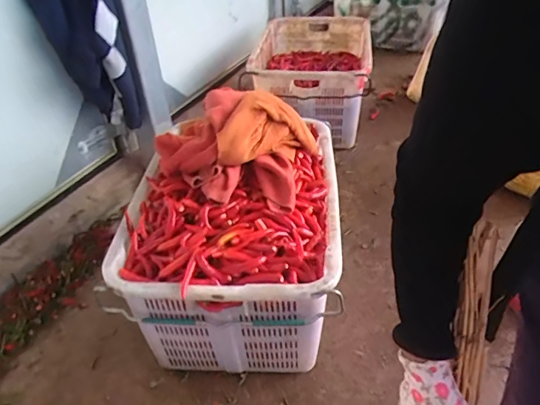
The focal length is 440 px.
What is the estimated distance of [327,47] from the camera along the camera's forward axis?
225.1cm

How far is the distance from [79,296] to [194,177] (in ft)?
1.78

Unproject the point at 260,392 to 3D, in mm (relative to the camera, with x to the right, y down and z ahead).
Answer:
(-23, 452, 1051)

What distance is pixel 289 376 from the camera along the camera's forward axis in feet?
3.51

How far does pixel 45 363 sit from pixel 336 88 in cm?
130.4

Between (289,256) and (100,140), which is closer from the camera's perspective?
(289,256)

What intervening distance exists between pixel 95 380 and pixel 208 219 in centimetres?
52.1

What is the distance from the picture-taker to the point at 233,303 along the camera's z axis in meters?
0.85

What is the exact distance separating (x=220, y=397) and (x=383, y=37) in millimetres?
2381

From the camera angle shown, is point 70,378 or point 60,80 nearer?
point 70,378

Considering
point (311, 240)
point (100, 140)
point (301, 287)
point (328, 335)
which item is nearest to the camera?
point (301, 287)

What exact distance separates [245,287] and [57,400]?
0.58 metres

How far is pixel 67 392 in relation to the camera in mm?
1057

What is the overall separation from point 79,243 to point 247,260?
78.1cm

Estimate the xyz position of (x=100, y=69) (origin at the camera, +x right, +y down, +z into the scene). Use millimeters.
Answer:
(-471, -368, 1226)

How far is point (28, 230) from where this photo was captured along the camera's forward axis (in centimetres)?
130.8

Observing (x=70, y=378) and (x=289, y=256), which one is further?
(x=70, y=378)

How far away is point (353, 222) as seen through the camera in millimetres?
1519

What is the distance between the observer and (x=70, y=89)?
1.32 m

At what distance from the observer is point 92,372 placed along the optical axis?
1.11m

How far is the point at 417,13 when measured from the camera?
2581mm

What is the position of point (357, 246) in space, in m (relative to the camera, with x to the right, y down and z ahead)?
(0.280, 0.140, 1.410)

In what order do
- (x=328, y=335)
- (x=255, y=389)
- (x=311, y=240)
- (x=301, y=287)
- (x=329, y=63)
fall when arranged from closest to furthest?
1. (x=301, y=287)
2. (x=311, y=240)
3. (x=255, y=389)
4. (x=328, y=335)
5. (x=329, y=63)
